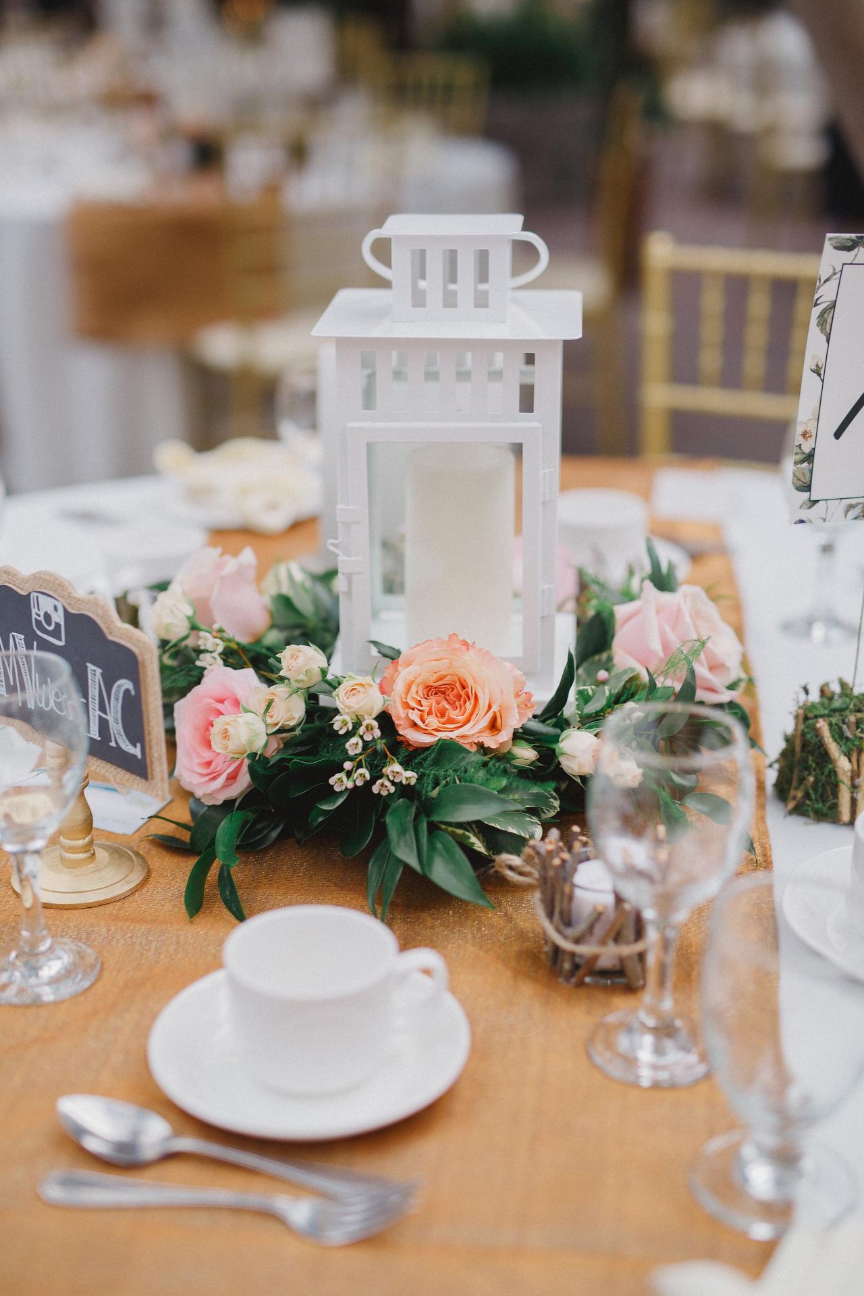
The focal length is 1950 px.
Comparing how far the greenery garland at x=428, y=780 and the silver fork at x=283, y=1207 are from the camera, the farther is the greenery garland.
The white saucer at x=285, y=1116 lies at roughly 87.6 cm from the camera.
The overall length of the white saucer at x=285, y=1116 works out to 14.3 cm.
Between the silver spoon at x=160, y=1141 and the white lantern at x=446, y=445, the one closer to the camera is the silver spoon.
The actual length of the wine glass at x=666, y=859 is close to 18.1 cm.
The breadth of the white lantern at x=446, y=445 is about 13.6 cm.
